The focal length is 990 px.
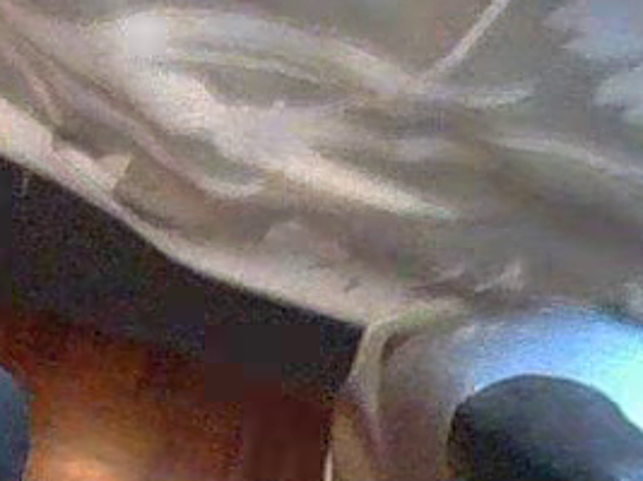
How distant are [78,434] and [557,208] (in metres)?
0.361

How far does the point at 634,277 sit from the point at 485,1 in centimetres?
12.6

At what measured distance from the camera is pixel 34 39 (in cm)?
29.4

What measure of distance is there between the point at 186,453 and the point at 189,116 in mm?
316

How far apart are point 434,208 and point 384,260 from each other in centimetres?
3.8

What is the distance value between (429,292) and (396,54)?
4.69 inches

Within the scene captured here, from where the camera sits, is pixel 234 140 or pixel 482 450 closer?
pixel 482 450

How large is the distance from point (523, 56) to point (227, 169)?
10.4 cm

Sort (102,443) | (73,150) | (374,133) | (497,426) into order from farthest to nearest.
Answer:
(102,443) > (73,150) > (374,133) > (497,426)

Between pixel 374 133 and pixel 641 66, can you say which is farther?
pixel 374 133

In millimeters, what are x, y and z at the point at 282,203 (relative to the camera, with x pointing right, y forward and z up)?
(-14, 329, 12)

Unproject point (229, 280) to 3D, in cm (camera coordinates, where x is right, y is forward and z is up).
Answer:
(-3.7, 38.5, -1.6)

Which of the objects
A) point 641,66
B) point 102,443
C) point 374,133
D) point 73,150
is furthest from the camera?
point 102,443

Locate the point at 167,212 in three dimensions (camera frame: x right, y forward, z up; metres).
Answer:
(-0.057, 0.353, 0.010)

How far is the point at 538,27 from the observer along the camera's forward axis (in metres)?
0.249

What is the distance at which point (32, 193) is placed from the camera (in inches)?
15.66

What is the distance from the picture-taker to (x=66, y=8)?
0.277 metres

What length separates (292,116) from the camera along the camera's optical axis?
0.294m

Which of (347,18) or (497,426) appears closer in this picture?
(497,426)

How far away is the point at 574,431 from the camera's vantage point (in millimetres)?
87

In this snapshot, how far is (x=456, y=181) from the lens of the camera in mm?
307

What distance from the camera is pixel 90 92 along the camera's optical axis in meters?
0.307

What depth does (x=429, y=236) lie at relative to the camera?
13.06 inches
